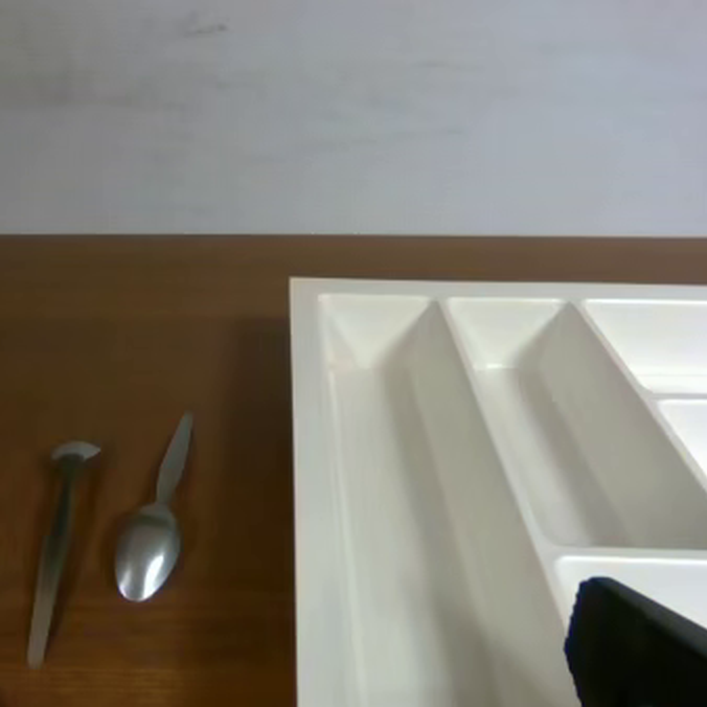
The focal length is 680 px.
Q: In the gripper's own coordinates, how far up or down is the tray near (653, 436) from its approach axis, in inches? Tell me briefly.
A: The gripper should go 3.7 inches down.
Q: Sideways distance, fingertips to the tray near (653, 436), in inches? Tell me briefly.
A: Roughly 7.5 inches right for the tray.
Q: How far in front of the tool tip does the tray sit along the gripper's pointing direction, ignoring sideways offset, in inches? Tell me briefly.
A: About 8.1 inches.
